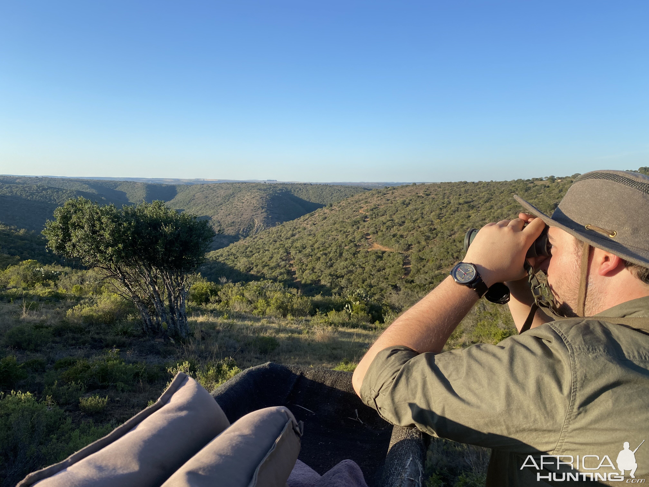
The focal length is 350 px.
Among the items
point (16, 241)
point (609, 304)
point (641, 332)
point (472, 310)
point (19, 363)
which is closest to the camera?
point (641, 332)

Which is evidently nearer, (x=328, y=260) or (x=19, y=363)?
(x=19, y=363)

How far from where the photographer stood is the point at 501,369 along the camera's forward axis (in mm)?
852

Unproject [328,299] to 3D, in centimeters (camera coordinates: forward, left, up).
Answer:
(1603, -20, -254)

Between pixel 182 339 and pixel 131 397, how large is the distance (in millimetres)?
3242

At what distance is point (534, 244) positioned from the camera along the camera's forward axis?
1.16 metres

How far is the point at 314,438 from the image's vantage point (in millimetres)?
2004

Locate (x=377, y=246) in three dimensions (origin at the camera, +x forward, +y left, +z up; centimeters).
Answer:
(2584, -393, -21)

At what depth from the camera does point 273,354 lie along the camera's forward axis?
22.8 feet

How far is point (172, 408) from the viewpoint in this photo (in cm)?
106

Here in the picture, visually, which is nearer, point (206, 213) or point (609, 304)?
point (609, 304)

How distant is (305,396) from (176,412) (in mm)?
1263

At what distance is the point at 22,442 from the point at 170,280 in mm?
5003

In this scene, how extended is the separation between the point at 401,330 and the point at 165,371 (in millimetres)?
5152

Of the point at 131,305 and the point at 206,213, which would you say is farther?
the point at 206,213

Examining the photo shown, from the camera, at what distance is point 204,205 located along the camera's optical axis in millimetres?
71562

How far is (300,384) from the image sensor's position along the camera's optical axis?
86.7 inches

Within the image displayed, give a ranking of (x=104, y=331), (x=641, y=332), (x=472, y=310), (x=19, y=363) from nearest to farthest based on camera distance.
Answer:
(x=641, y=332) < (x=19, y=363) < (x=104, y=331) < (x=472, y=310)

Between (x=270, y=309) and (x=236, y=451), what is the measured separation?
12.4m

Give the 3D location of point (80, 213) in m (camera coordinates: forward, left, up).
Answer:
(6.79, 4.71, 0.58)

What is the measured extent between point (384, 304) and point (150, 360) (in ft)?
39.9

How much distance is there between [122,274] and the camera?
726 cm

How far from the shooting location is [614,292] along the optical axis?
100 cm
